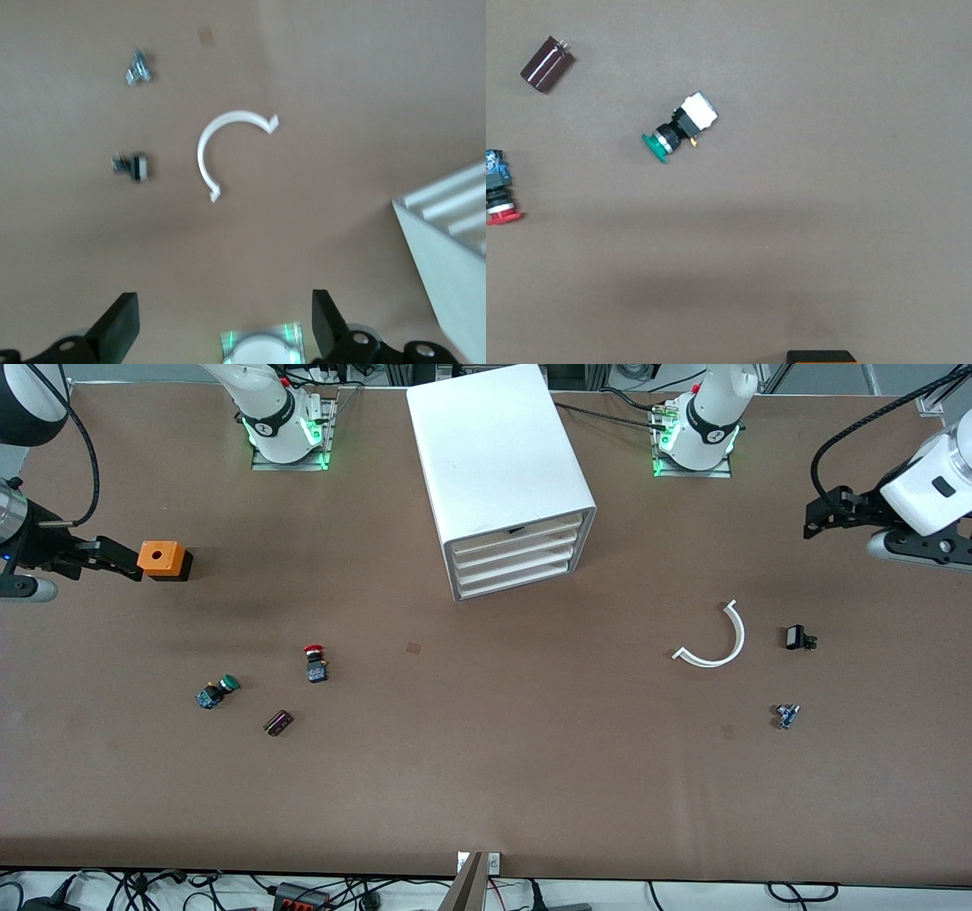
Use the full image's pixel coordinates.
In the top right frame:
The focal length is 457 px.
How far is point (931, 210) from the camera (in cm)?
51.7
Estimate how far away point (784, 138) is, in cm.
50.1
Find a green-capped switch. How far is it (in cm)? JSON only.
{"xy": [679, 130], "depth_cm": 48.0}
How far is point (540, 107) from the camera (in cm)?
49.5
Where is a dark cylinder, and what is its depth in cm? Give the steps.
Pixel: (548, 65)
Endpoints: (532, 85), (565, 43)
Size in pixels = √((565 − 532)² + (85 − 43)²) = 53 px
Physical size ≈ 5.4 cm
Distance = focal length × physical size / size in pixels = 457 × 5.4 / 53 = 46.6 cm
